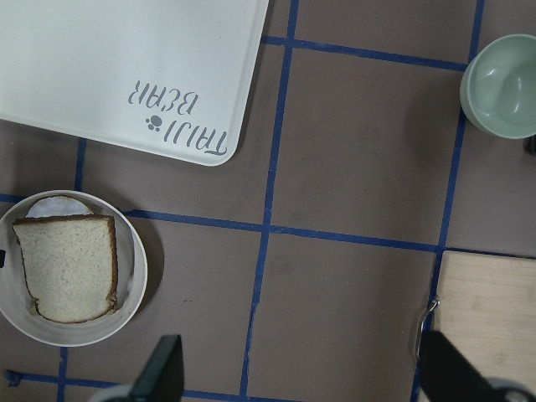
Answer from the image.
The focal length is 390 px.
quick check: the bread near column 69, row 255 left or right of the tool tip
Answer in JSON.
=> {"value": "left"}
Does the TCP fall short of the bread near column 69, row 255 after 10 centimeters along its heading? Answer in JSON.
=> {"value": true}
